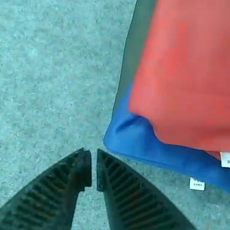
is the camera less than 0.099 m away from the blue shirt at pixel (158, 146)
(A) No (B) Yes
A
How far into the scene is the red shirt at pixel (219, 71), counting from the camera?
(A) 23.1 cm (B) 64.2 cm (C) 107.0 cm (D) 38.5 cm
A
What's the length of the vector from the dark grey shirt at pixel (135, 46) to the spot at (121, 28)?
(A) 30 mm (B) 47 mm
B
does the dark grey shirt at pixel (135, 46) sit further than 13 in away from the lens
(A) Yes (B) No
B
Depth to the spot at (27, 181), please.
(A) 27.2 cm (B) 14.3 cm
A
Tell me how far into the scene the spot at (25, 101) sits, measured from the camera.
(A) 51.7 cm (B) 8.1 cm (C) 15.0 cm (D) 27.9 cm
D
